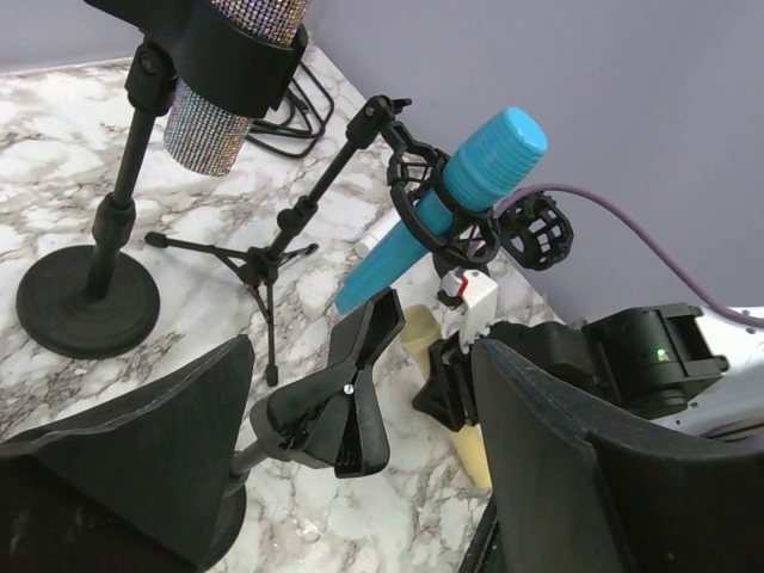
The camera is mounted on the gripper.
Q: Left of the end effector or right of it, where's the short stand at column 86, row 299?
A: left
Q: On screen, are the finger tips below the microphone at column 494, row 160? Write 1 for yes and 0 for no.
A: 1
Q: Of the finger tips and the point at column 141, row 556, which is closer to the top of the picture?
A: the finger tips
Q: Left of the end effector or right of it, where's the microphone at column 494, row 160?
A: right
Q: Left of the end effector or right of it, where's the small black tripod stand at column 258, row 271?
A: left
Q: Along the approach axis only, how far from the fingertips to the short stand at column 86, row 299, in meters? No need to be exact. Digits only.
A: 0.17
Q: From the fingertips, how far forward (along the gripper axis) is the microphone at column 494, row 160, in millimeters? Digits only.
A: 160
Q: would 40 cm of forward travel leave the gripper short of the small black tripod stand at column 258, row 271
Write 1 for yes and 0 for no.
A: 0
